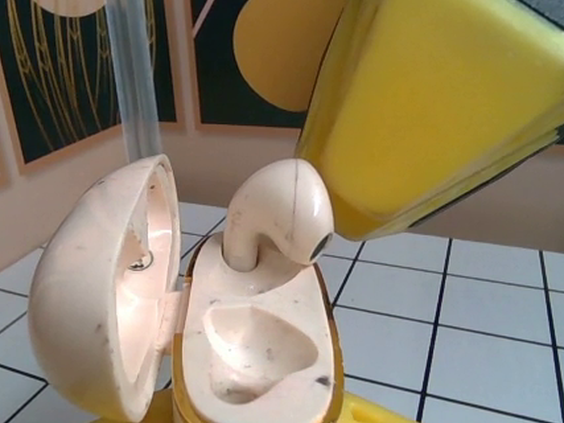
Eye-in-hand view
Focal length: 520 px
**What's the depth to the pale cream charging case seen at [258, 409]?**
5.9 centimeters

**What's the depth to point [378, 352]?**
47.4 centimeters

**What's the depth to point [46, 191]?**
67.3 centimeters

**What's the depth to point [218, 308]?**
7.6 centimeters

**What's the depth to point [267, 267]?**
8.6 centimeters

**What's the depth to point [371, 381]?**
44.0 centimeters

